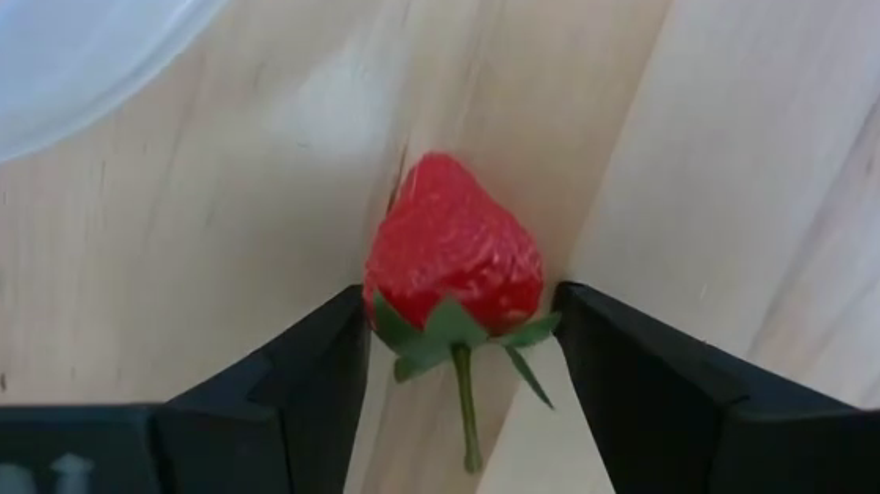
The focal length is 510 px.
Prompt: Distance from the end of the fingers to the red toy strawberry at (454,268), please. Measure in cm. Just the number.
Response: 2.6

